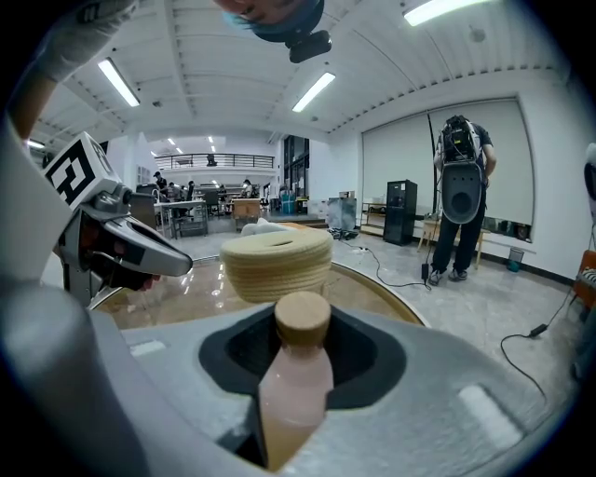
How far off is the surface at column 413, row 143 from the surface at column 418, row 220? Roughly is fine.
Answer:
1.6 m
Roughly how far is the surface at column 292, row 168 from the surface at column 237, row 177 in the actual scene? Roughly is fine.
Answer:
4.0 m
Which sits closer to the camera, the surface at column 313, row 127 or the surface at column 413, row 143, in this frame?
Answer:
The surface at column 413, row 143
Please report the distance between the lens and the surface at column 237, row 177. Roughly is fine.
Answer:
8.5 m
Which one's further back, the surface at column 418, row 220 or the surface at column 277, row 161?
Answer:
The surface at column 277, row 161
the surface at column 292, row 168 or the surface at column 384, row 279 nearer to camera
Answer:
The surface at column 384, row 279
